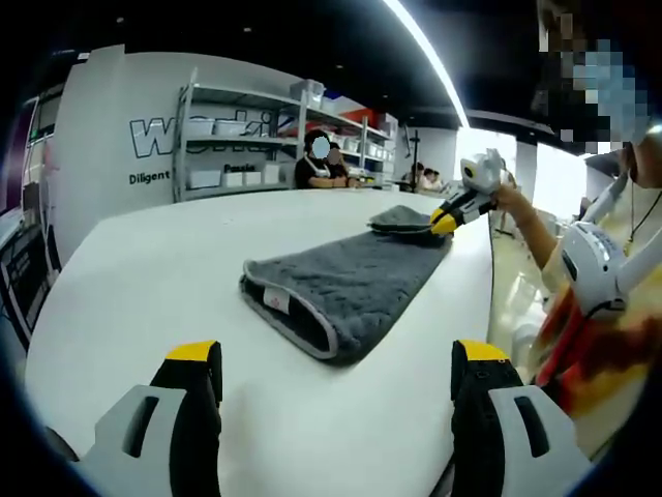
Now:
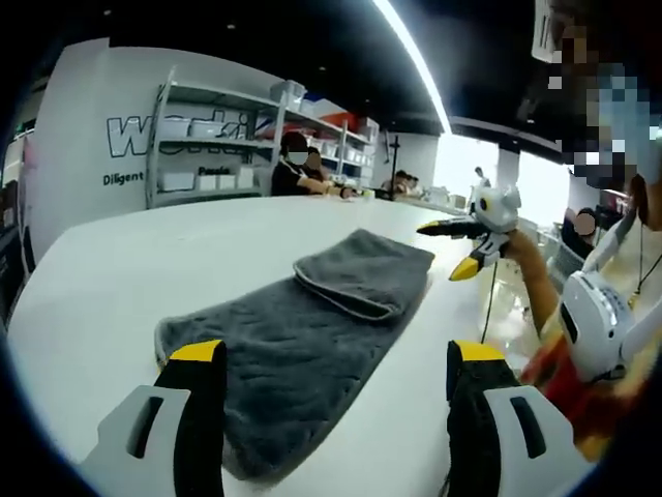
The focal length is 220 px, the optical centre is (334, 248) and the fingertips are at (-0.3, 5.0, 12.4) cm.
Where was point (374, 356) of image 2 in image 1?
[402, 300]
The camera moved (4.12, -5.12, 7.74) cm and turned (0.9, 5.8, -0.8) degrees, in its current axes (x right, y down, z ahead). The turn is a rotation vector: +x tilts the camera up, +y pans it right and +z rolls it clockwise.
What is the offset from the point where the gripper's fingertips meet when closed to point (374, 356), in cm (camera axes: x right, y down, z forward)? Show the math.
Match in image 1: (402, 300)
Lens distortion: too large to triangulate
Depth by eye ≈ 19.0 cm
Right of the camera ≈ 3.8 cm
Down from the camera ≈ 10.3 cm
From the fingertips = (right, down, depth) - fingertips = (3.8, 10.3, 19.0) - (-0.3, 5.0, 12.4) = (4.1, 5.3, 6.6) cm
Is that point where the fingertips would close? no
